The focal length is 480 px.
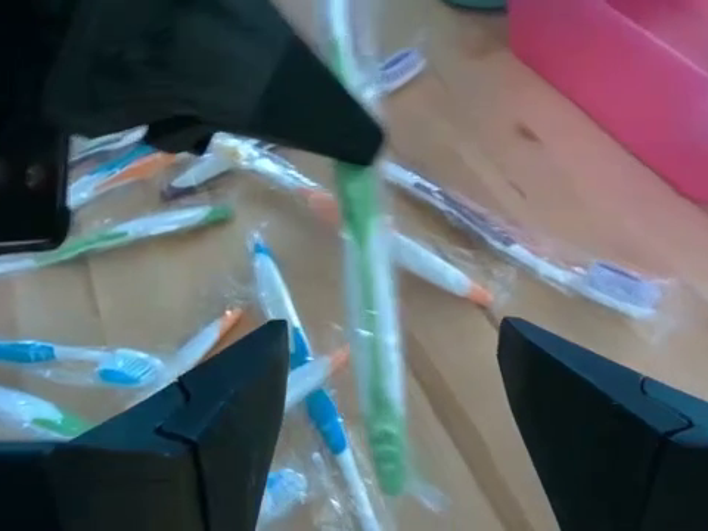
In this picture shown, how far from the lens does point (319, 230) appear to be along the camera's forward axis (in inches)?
10.33

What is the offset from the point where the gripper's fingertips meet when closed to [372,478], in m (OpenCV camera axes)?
(-0.004, 0.069, 0.087)

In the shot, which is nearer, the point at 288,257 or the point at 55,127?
the point at 55,127

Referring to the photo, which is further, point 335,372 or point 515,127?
point 515,127

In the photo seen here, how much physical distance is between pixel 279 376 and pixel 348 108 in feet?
0.242

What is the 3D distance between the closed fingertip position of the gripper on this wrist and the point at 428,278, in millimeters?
127

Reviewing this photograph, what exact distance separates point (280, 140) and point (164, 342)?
6.05 inches

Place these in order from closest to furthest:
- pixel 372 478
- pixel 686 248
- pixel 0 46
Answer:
pixel 0 46 → pixel 372 478 → pixel 686 248

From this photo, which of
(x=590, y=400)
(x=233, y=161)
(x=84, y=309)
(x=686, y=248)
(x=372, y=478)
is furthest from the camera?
(x=233, y=161)

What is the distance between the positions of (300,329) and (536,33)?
21.4 cm

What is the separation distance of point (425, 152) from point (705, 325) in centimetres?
16.1

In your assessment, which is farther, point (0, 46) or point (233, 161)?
point (233, 161)

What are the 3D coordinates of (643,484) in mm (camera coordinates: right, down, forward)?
(38, 29, 63)

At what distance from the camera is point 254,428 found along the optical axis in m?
0.080

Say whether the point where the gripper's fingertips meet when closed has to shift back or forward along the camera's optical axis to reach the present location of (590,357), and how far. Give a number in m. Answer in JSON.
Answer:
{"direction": "back", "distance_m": 0.024}

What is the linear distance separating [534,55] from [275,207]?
18.0cm

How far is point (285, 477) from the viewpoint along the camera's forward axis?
0.197 meters

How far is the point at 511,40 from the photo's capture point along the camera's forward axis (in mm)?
301

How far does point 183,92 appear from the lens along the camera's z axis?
0.386ft

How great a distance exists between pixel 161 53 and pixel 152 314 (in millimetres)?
167

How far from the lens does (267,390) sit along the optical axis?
87 mm

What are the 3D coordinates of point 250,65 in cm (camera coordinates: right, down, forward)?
(-2.6, -5.0, 12.1)

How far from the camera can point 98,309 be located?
0.259m

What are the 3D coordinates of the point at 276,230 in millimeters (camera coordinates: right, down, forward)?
(-43, -19, 267)

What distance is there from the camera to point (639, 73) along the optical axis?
218 mm

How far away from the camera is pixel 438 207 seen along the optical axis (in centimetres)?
25.2

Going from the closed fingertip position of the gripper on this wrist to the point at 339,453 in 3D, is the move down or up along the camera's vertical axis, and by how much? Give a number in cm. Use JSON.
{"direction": "down", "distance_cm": 6.1}
